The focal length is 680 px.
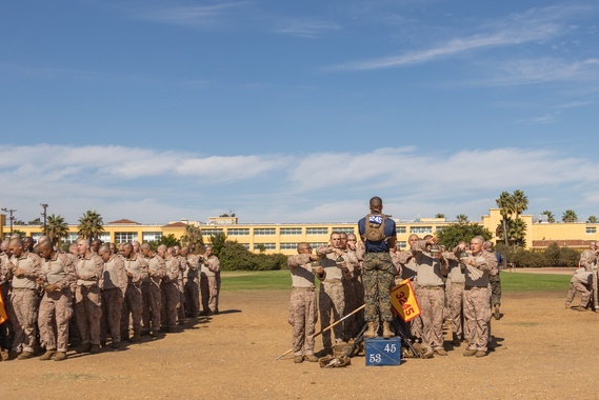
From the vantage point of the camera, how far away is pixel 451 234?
68.8 m

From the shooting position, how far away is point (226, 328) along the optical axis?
17.5 metres

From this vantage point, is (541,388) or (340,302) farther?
(340,302)

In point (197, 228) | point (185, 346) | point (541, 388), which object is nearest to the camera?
point (541, 388)

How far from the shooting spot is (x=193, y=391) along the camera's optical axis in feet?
31.7

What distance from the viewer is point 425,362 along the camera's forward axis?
1147cm

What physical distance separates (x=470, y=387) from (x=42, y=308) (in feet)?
26.6

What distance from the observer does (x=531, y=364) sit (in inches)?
426

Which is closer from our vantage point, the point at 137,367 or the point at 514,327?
the point at 137,367

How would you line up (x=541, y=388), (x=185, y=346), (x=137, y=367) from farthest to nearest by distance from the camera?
(x=185, y=346), (x=137, y=367), (x=541, y=388)

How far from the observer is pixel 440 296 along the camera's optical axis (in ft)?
40.6

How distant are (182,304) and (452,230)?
5376 centimetres

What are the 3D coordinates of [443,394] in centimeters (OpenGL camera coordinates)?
(191, -258, -878)

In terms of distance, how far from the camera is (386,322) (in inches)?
458

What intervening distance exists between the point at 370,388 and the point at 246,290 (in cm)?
2580

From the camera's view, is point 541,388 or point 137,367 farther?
point 137,367

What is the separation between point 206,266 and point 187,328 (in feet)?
13.3

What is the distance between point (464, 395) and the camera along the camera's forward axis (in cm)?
866

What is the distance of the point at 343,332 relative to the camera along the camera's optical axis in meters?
13.2

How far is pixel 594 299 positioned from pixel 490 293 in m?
9.64

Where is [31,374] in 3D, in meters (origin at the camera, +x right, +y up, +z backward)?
(-4.31, -2.83, -11.34)

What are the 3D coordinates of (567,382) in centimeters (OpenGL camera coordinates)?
(380, -259, -923)

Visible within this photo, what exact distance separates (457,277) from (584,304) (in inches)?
363
